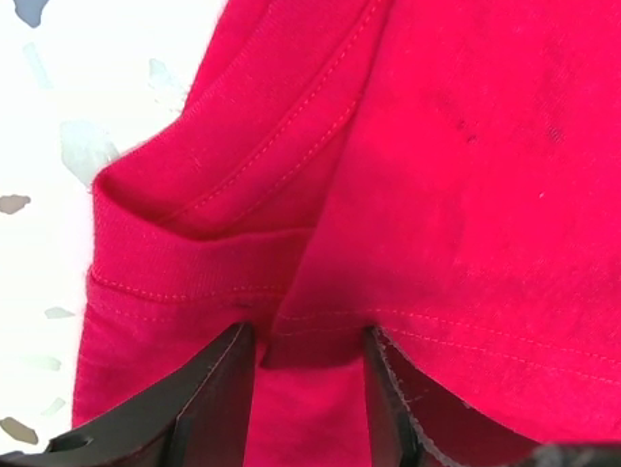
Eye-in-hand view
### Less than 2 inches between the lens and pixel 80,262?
no

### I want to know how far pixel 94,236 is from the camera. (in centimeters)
around 14.1 centimeters

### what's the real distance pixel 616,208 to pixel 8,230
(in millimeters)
around 159 millimeters

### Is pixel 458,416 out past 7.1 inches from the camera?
no

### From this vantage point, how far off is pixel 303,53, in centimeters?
around 11.9 centimeters

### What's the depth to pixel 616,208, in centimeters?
around 13.4 centimeters

